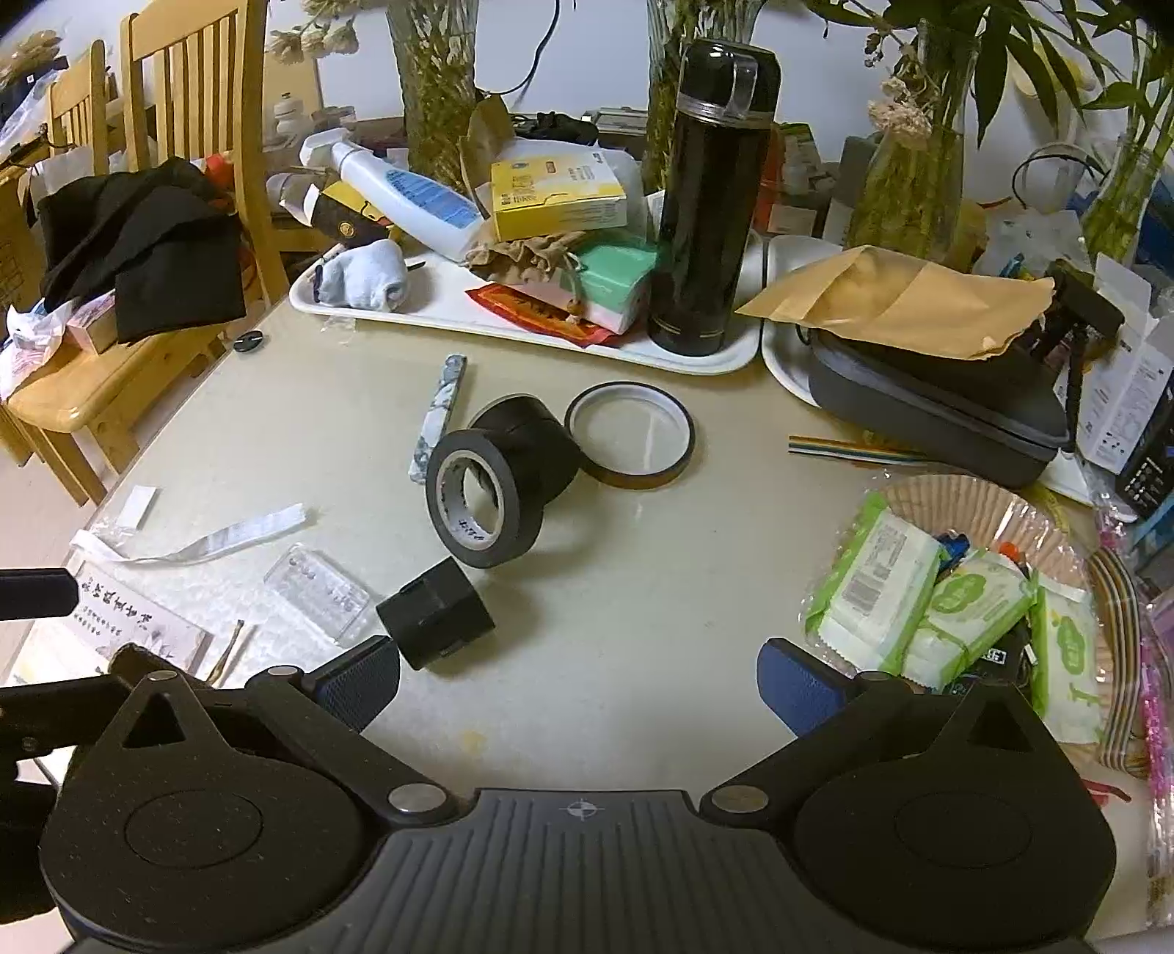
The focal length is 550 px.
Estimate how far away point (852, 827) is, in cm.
4.6
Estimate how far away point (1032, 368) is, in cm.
30.4
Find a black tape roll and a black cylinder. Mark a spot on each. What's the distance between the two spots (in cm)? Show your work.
Black tape roll: at (499, 459), depth ~ 25.7 cm
Black cylinder: at (727, 100), depth ~ 24.4 cm
Difference across the image ~ 24.4 cm
Depth difference = 25.7 - 24.4 = 1.3 cm
Distance = sqrt(difference across the image**2 + depth difference**2) = sqrt(24.4**2 + 1.3**2) = 24.4 cm
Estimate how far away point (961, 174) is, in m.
0.338
